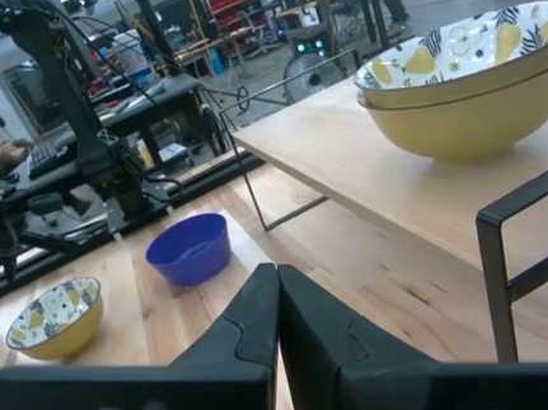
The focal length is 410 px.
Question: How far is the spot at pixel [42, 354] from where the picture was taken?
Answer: 446 millimetres

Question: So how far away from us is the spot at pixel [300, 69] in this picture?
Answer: 4158 millimetres

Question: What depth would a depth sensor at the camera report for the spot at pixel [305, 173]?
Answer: 339 millimetres

